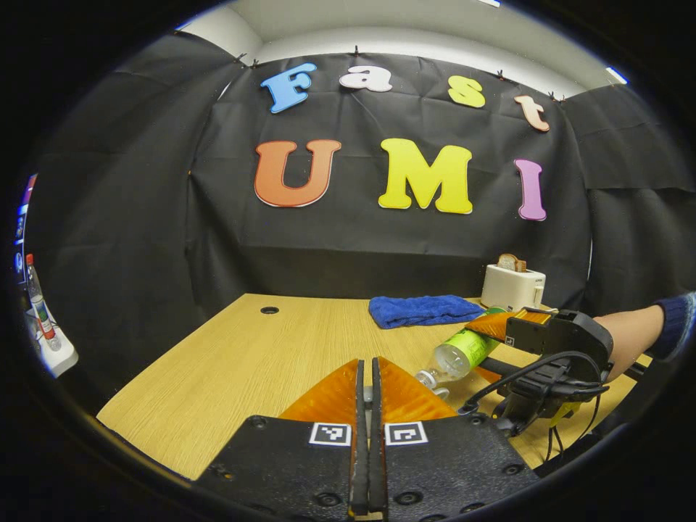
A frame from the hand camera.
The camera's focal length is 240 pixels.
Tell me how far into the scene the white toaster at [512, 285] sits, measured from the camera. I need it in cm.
Approximately 52.1 cm.

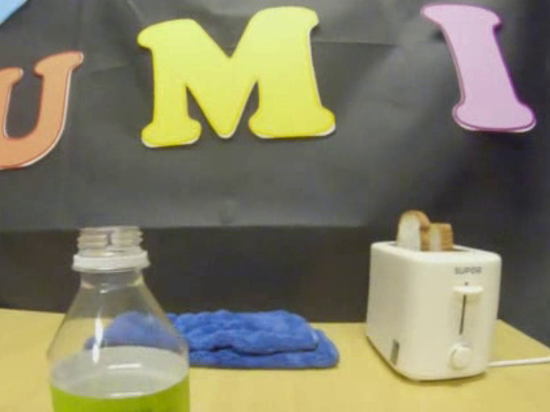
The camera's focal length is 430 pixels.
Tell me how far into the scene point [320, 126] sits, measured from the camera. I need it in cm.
Approximately 72.0 cm.

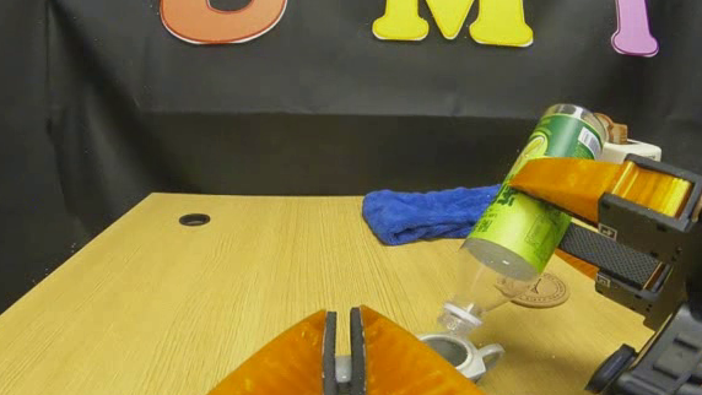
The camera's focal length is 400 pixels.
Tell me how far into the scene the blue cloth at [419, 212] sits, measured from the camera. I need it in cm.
Approximately 56.9 cm.

